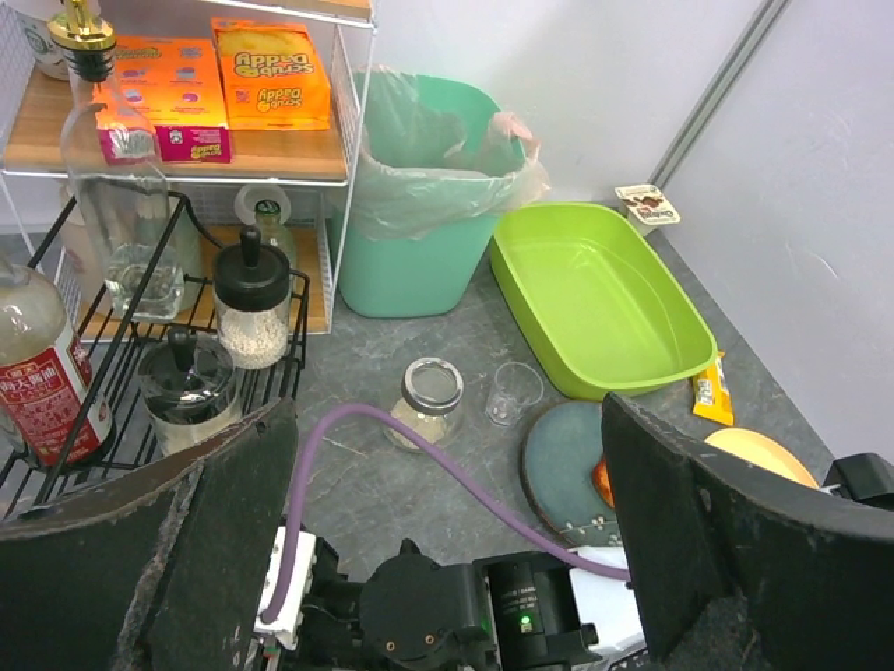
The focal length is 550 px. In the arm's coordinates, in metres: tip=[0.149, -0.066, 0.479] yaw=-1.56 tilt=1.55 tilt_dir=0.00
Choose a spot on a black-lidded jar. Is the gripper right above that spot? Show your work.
Black-lidded jar: at (253, 283)
Spot straight below the gripper: (333, 670)
Error right in the image: about -0.109 m
Error up in the image: about 0.233 m
Image right, in the arm's axes = (cos(yaw), sin(yaw)) = (cos(-1.56), sin(-1.56)) = (0.011, -1.000)
Image up, in the arm's axes = (-sin(yaw), cos(yaw)) = (1.000, 0.011)
Move = error right * image right + error up * image up = -0.109 * (0.011, -1.000) + 0.233 * (1.000, 0.011) = (0.232, 0.112) m
New position = tip + move = (0.149, -0.066) + (0.232, 0.112) = (0.381, 0.046) m
Distance to move = sqrt(0.232^2 + 0.112^2) = 0.258 m
Lined up (within 0.02 m)? 0.258 >= 0.02, so no
